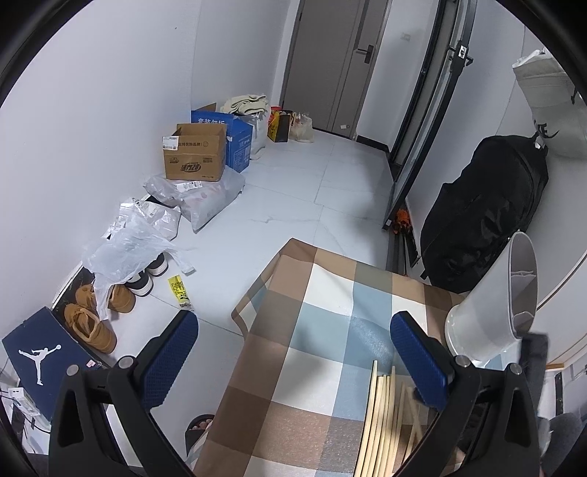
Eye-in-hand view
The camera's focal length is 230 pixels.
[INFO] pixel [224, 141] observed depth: 88.7 cm.
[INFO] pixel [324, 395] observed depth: 19.2 cm.
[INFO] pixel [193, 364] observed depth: 53.1 cm.
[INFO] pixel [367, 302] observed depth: 28.4 cm.
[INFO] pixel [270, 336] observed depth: 22.8 cm.
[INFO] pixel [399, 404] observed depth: 18.9 cm.
